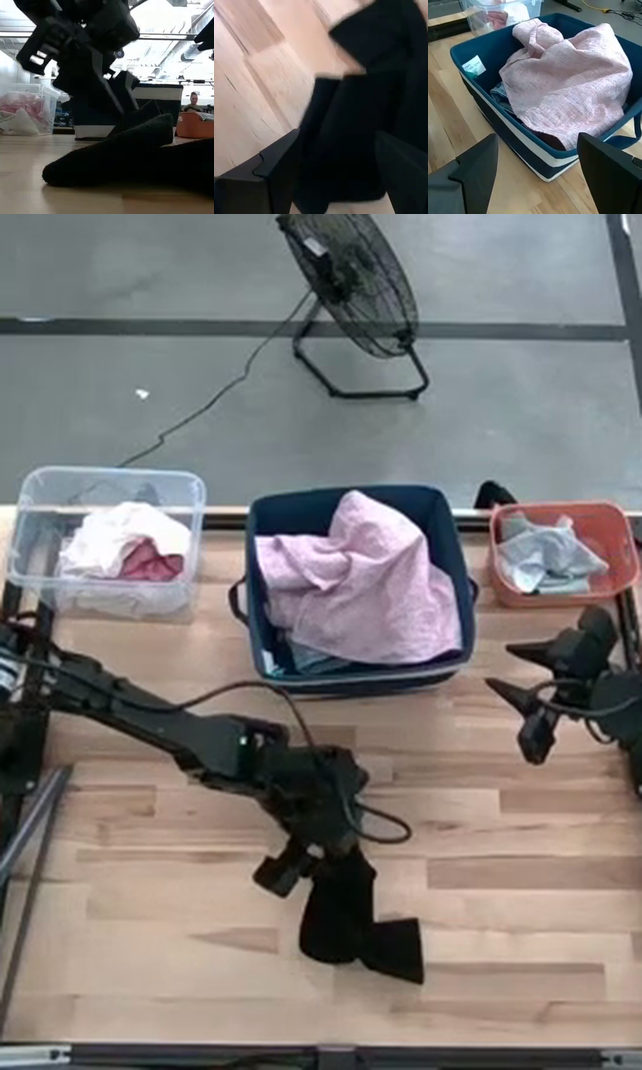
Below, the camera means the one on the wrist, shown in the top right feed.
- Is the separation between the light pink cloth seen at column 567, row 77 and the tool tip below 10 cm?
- no
